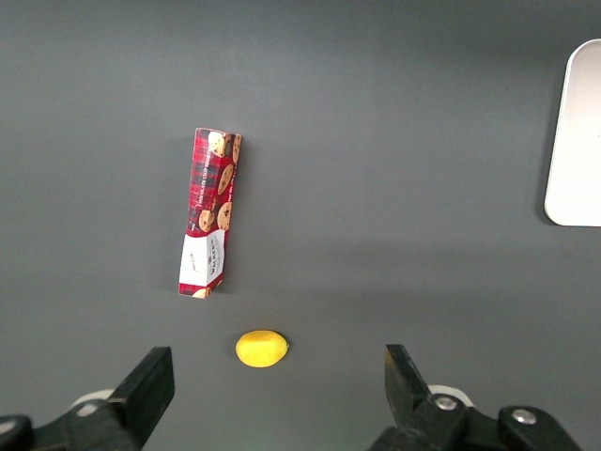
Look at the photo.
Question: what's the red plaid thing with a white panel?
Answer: A box of cookies

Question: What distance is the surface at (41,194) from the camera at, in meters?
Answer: 0.545 metres

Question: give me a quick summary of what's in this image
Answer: A gripper's black fingers are at the bottom edge of a view of a gray surface holding a red cookie box, a small yellow lemon-like object and part of a white tray-like item.

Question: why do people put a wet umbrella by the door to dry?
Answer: It keeps water from dripping through the rest of the house.

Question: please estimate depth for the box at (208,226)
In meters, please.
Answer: 0.492 metres

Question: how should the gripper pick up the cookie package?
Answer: Grip gently across its narrow sides

